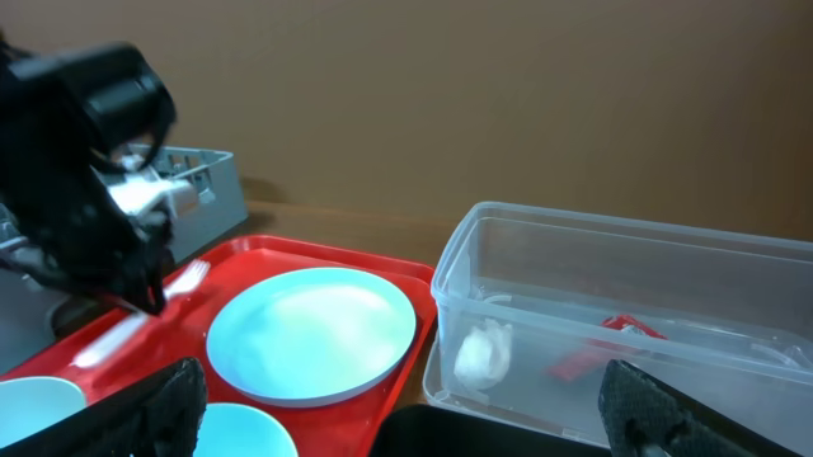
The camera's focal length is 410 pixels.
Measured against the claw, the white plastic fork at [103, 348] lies left.
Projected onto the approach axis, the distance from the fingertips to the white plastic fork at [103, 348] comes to 21.3cm.
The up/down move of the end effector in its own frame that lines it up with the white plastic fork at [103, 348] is 17.9cm down.
